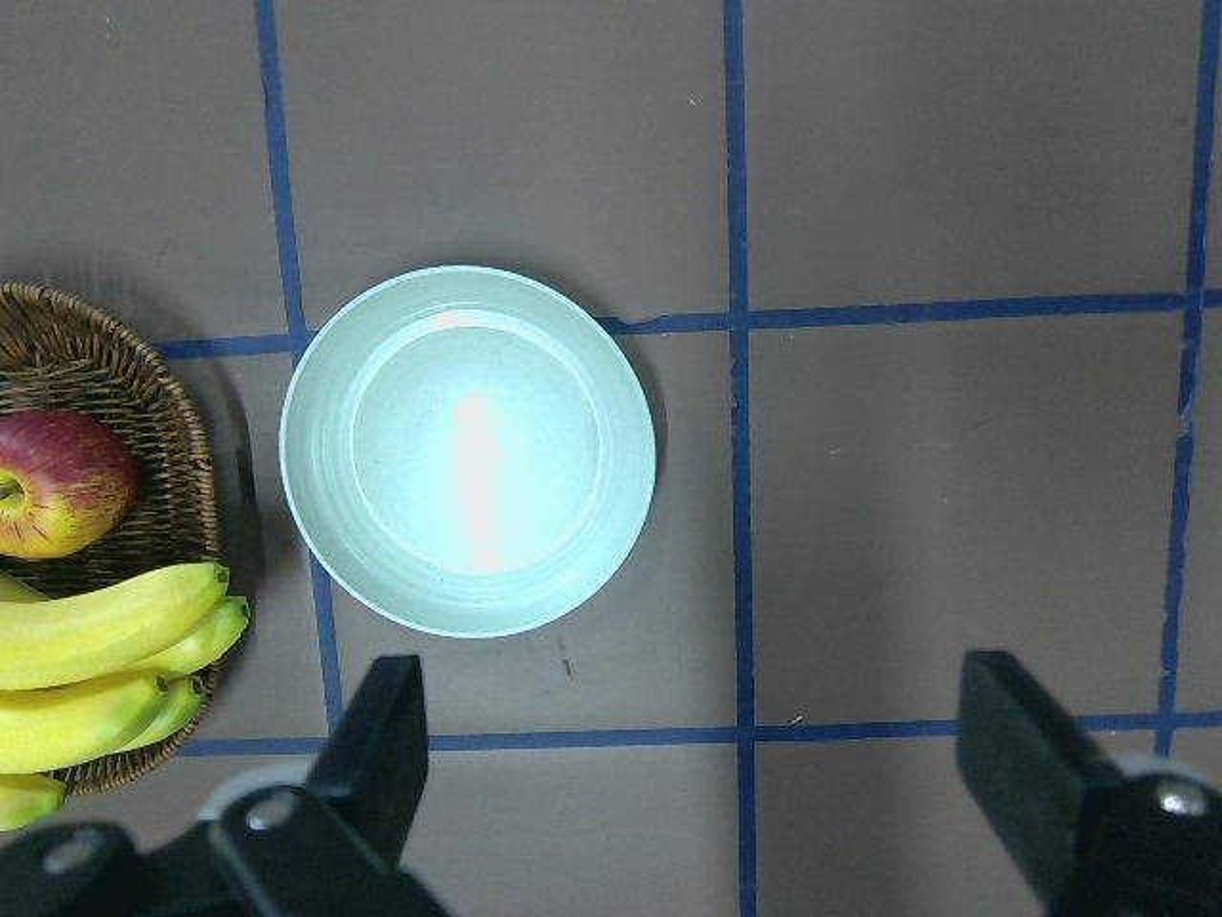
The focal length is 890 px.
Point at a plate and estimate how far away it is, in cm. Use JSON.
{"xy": [468, 457], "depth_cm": 48.6}
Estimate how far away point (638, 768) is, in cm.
52.3
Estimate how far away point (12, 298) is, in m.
0.450
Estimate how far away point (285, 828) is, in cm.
9.6
